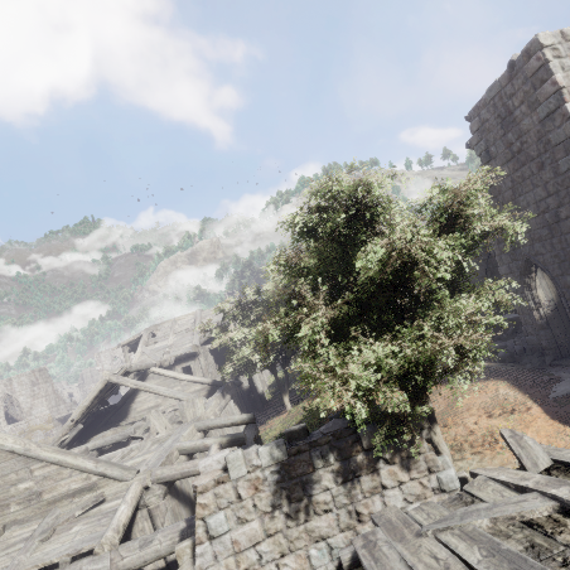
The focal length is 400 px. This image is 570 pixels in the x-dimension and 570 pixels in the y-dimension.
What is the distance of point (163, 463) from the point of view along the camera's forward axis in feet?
42.8

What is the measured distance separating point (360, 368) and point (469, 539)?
98.7 inches

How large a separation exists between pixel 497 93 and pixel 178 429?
660 inches

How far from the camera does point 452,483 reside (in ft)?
26.1

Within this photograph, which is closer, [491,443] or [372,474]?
[372,474]

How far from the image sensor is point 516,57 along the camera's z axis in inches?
439

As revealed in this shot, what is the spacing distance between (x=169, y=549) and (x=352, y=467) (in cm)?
495

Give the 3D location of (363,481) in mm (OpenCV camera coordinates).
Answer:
(1601, 3881, 8054)

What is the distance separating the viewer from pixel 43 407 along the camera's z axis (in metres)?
40.8

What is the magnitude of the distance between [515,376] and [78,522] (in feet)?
44.6

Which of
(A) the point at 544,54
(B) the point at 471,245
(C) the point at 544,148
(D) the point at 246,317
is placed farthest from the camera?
(D) the point at 246,317

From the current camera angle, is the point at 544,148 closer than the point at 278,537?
No

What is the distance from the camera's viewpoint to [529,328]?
591 inches

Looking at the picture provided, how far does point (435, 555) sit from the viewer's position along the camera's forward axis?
4787mm

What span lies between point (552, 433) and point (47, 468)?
1385cm

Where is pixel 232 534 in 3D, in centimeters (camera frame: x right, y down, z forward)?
(-94, 468, 791)

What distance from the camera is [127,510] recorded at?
11.0 metres

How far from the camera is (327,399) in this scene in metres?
6.24

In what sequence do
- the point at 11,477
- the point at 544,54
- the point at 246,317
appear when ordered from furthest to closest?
the point at 246,317 > the point at 11,477 > the point at 544,54

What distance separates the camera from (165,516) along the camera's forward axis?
11997mm

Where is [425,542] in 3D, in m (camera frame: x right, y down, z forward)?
(1.84, 3.32, 5.20)

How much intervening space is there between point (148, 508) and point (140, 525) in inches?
18.8
